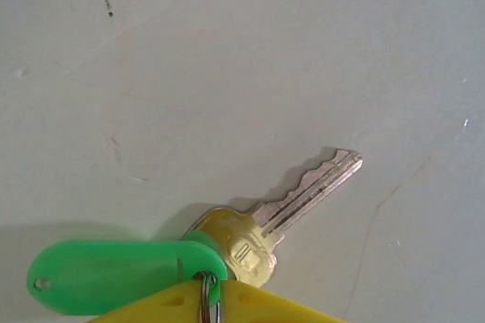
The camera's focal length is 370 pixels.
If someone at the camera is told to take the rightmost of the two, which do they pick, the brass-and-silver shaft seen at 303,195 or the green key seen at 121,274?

The brass-and-silver shaft.

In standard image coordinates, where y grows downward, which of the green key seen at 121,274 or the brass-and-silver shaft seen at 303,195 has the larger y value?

The green key.

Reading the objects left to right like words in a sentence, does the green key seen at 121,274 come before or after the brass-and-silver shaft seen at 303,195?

Before.

